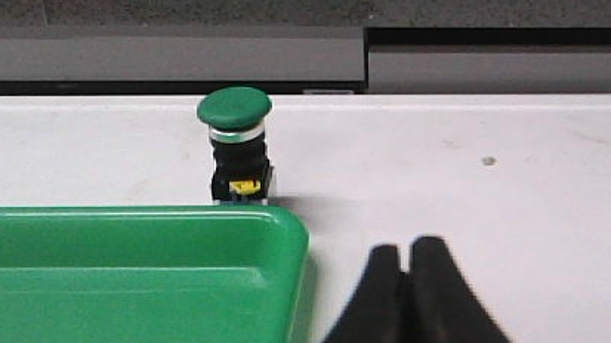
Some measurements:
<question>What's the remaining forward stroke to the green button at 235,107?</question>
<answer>25.8 centimetres</answer>
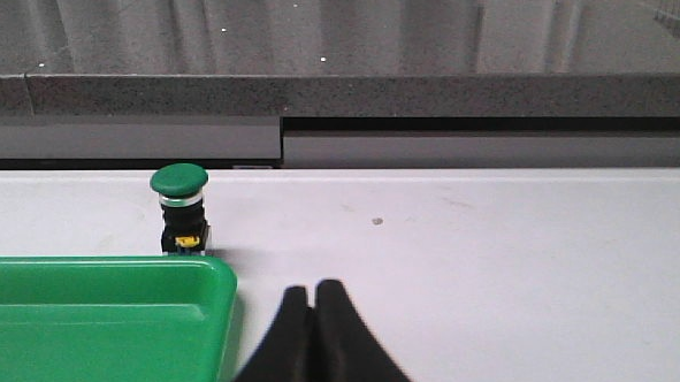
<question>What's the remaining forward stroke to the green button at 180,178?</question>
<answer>25.8 centimetres</answer>
